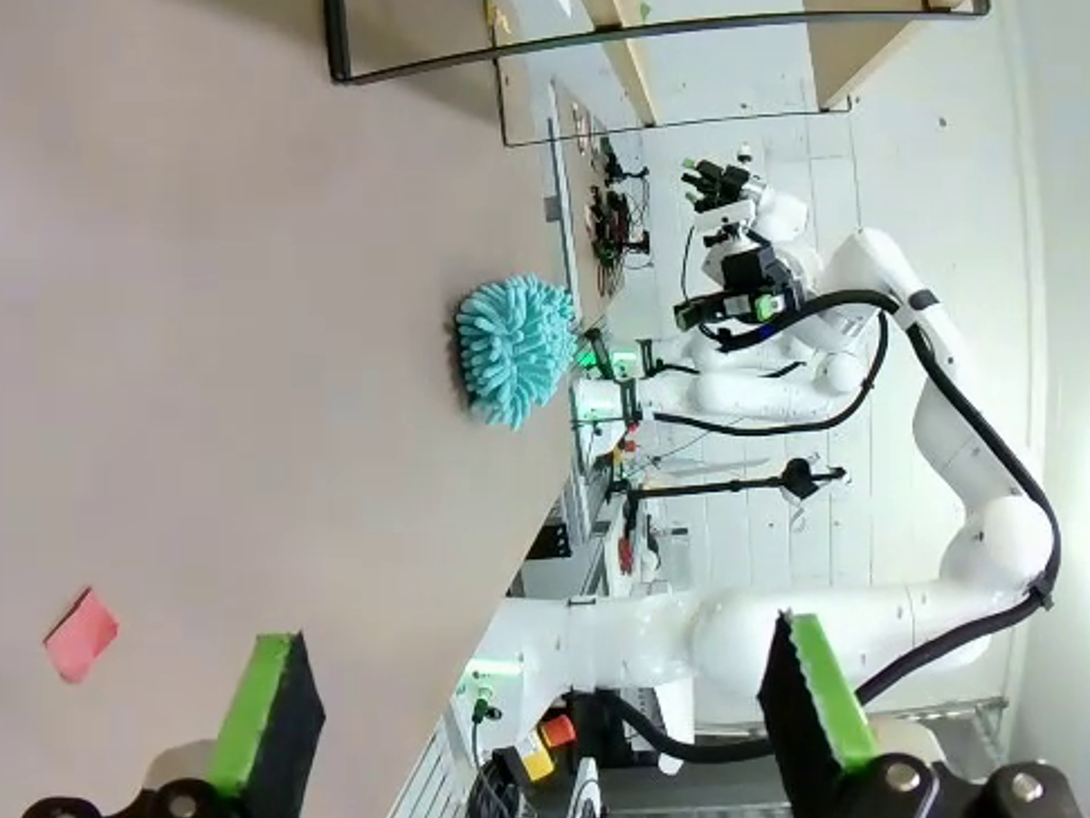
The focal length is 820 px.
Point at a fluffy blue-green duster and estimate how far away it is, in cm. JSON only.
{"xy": [513, 324], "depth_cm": 60.2}
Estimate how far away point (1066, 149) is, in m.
2.91
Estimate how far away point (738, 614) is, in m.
0.87
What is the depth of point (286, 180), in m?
0.36
